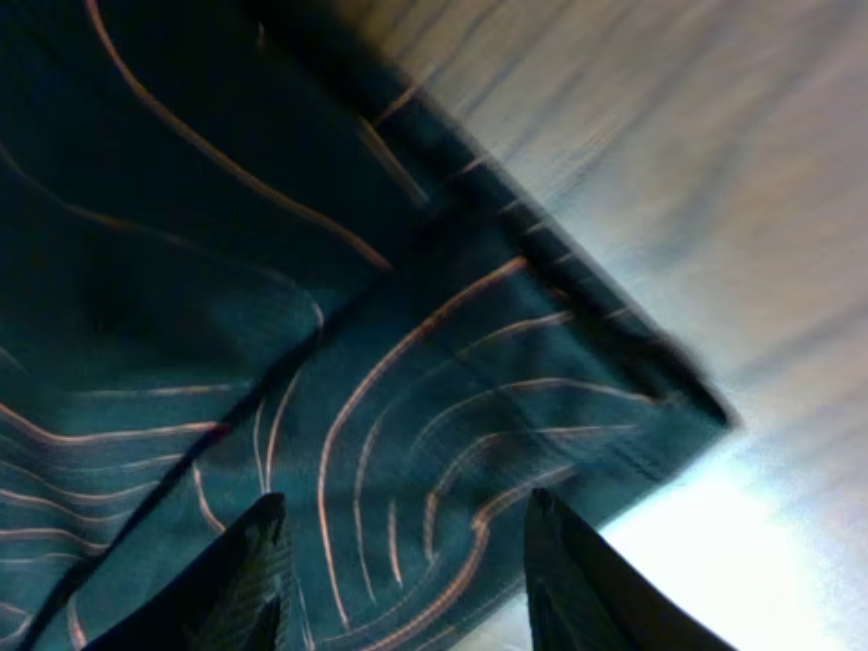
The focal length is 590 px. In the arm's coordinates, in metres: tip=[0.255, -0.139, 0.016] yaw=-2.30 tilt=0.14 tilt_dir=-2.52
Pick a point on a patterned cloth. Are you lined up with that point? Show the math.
Patterned cloth: at (207, 295)
Going straight down, the gripper lands at: (386, 428)
Gap right in the image ≈ -0.032 m
Gap up in the image ≈ 0.032 m
Image right, in the arm's axes = (cos(yaw), sin(yaw)) = (cos(-2.30), sin(-2.30)) = (-0.666, -0.746)
Image up, in the arm's axes = (-sin(yaw), cos(yaw)) = (0.746, -0.666)
Move = gap right × image right + gap up × image up = -0.032 × (-0.666, -0.746) + 0.032 × (0.746, -0.666) = (0.045, 0.003) m
Target = tip + move = (0.255, -0.139) + (0.045, 0.003) = (0.300, -0.136) m
Distance to move = √(0.045² + 0.003²) = 0.045 m
Lined up (within 0.02 m)? 0.045 ≥ 0.02, so no
